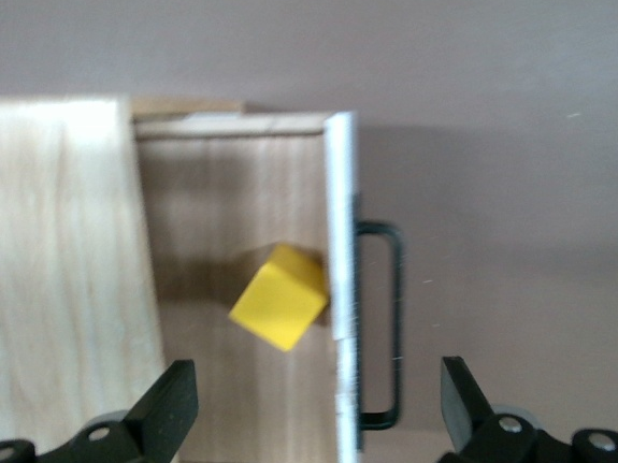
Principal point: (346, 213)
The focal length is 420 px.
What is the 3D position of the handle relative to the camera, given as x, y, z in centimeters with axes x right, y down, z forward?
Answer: (2.9, 15.6, 31.0)
